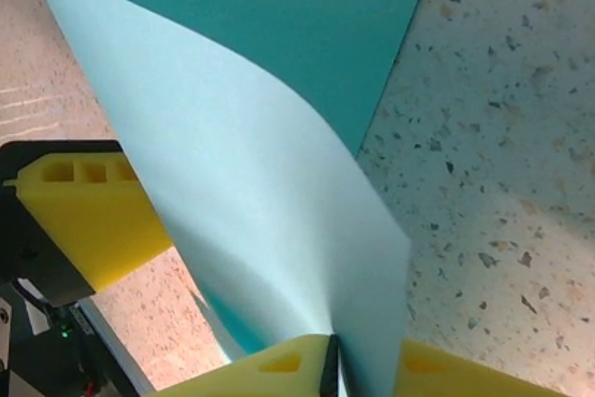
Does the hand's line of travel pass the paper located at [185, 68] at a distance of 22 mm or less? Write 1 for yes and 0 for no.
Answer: 0
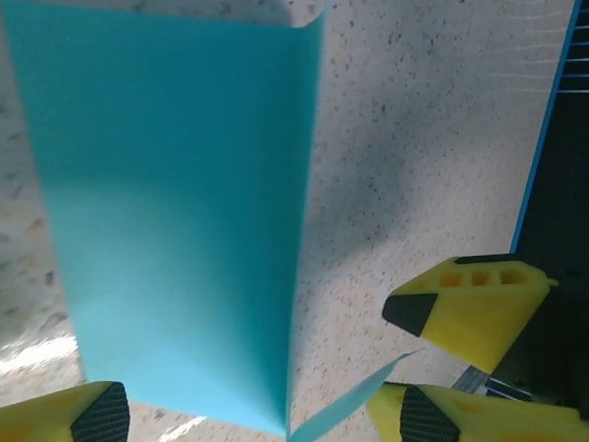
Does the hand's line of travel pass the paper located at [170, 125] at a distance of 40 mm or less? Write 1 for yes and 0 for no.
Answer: 0
